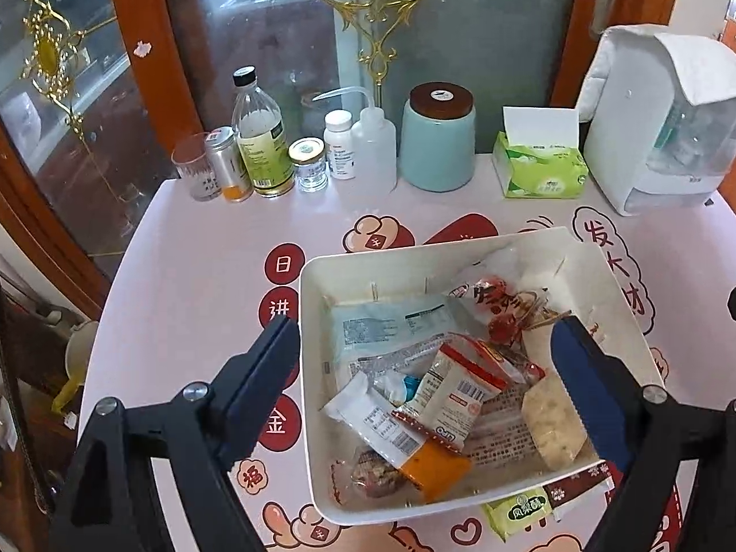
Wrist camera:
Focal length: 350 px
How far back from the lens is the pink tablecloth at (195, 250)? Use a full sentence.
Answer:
Relative to the camera, the pink tablecloth at (195, 250) sits at a depth of 43.3 cm.
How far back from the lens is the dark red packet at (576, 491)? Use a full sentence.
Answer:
Relative to the camera, the dark red packet at (576, 491) sits at a depth of 24.0 cm.
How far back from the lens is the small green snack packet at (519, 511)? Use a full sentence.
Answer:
Relative to the camera, the small green snack packet at (519, 511) sits at a depth of 23.5 cm.
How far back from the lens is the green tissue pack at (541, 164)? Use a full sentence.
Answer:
Relative to the camera, the green tissue pack at (541, 164) sits at a depth of 48.0 cm.
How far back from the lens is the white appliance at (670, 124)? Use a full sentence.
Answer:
Relative to the camera, the white appliance at (670, 124) sits at a depth of 36.8 cm.
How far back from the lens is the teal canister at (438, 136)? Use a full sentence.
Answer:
Relative to the camera, the teal canister at (438, 136) sits at a depth of 44.8 cm.
